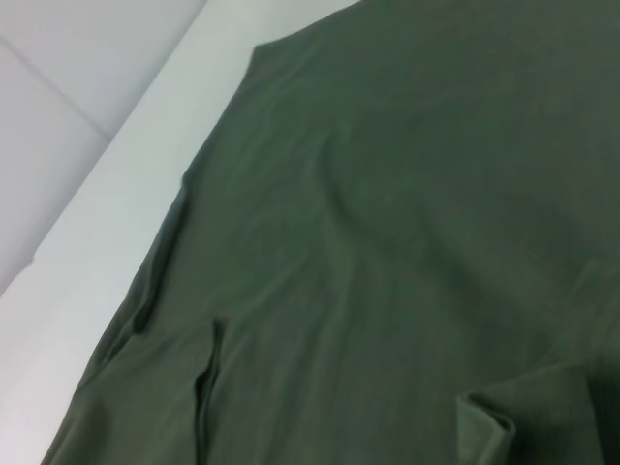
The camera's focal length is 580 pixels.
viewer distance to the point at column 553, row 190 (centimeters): 30.9
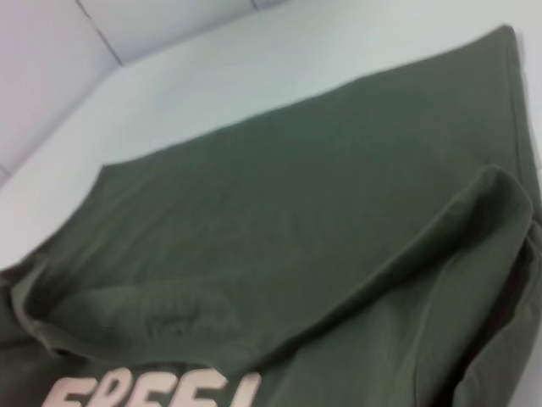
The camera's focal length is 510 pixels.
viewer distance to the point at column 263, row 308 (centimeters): 35.9
